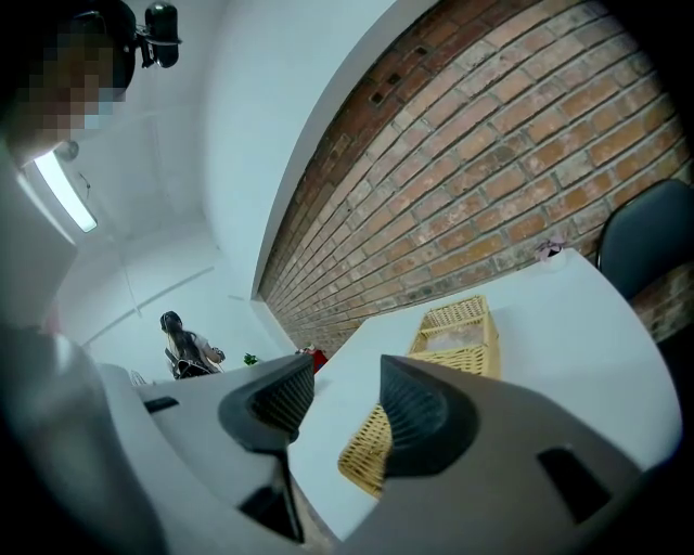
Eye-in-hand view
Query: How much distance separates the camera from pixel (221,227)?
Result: Around 142.7 centimeters.
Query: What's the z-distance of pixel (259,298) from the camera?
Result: Roughly 201.2 centimeters.
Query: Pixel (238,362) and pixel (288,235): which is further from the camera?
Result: Pixel (238,362) is the more distant one.
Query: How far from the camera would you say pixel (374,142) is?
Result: Its depth is about 40.1 centimeters.
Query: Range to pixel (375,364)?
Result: The camera is 39.9 centimeters from pixel (375,364).
